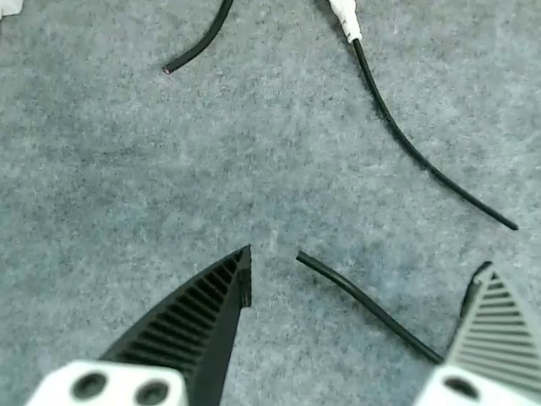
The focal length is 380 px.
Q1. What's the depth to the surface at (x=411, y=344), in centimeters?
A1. 18.4

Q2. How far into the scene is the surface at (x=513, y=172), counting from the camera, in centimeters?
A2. 19.3

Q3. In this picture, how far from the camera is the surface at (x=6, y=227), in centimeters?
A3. 21.5

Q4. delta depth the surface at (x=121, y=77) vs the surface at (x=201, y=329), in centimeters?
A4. 12.9

